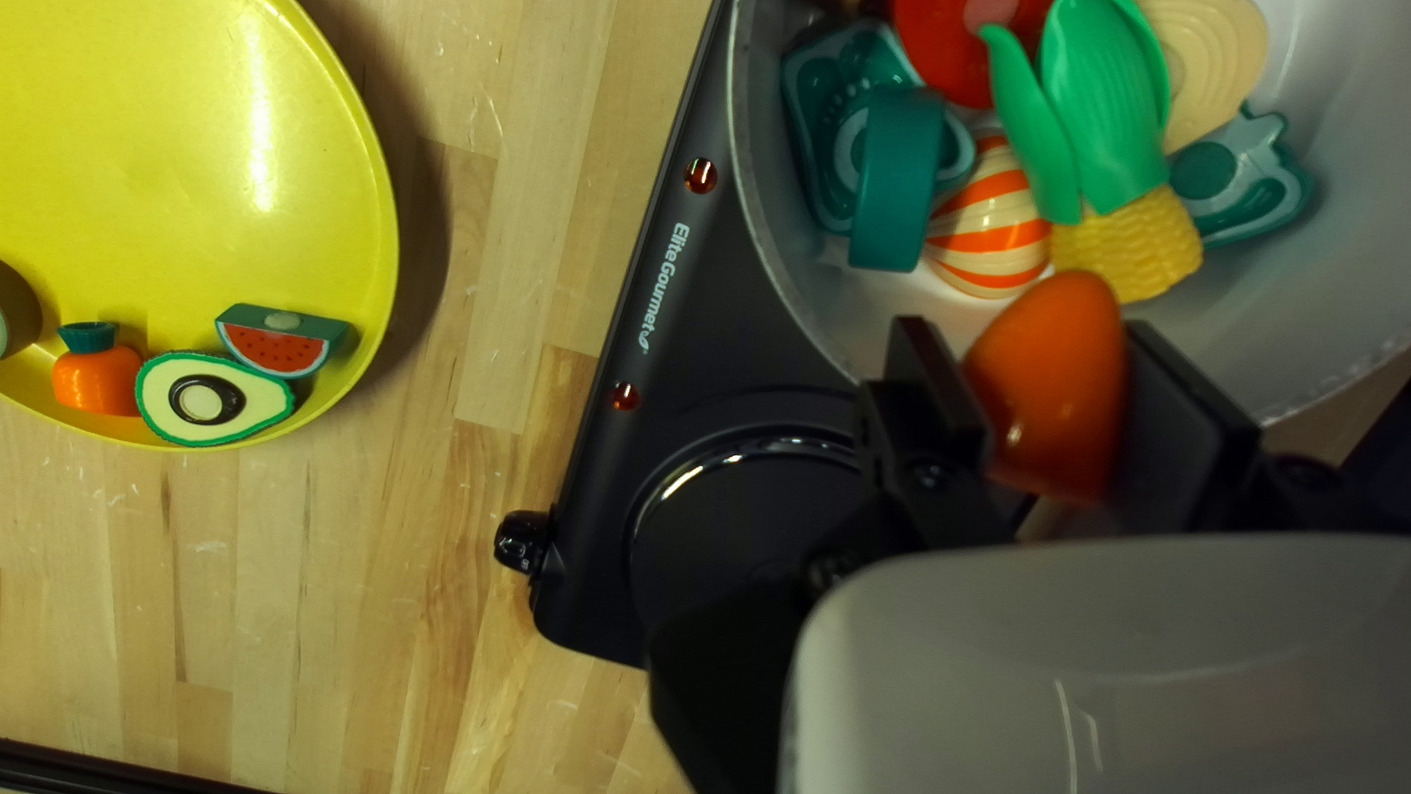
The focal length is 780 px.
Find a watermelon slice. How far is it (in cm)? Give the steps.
Location: (281, 342)
Opposite edges: (218, 332), (331, 352)
Apparent span = √((331 - 218)² + (352 - 332)²) = 115 px
Real span ≈ 5.0 cm
Depth = focal length · real span / apparent span = 780 · 5.0 / 115 = 33.9 cm
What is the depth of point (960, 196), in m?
0.233
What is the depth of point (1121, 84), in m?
0.197
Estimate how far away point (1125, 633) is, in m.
0.069
